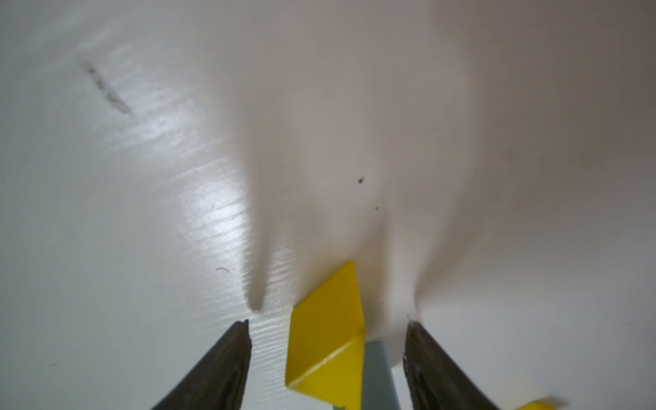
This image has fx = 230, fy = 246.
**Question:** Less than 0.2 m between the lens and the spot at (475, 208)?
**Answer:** yes

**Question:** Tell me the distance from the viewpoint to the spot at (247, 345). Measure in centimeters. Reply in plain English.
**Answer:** In this image, the depth of the spot at (247, 345) is roughly 9.4 cm.

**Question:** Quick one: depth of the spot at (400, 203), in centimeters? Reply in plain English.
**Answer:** The camera sees the spot at (400, 203) at a depth of 7.9 cm.

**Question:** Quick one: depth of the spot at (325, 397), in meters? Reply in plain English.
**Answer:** The range from the camera to the spot at (325, 397) is 0.085 m.

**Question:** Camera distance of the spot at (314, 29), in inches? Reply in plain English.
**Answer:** The range from the camera to the spot at (314, 29) is 2.1 in.

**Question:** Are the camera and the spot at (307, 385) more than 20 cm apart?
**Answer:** no

